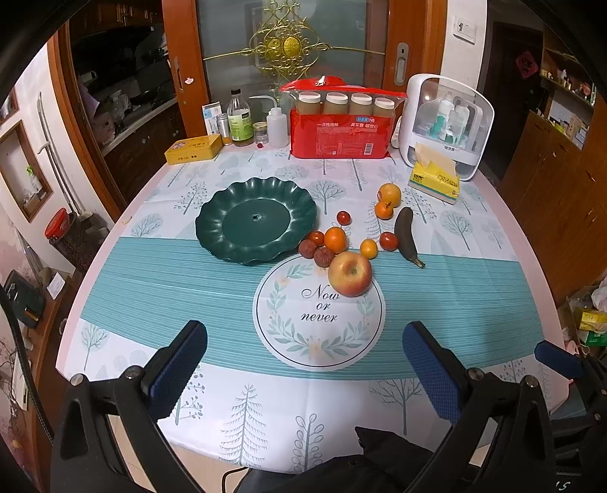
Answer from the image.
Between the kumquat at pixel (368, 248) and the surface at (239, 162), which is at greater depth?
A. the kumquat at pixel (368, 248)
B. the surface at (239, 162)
B
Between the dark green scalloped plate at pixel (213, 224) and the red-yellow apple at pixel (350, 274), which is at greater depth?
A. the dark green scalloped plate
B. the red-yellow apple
A
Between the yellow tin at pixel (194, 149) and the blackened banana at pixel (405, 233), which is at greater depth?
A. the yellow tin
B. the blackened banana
A
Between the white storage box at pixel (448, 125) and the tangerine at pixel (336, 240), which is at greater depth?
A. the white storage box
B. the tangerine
A
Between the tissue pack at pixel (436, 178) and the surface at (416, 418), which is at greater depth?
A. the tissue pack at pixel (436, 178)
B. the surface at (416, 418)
A
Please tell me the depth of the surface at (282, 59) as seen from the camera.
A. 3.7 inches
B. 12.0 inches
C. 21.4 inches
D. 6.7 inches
C
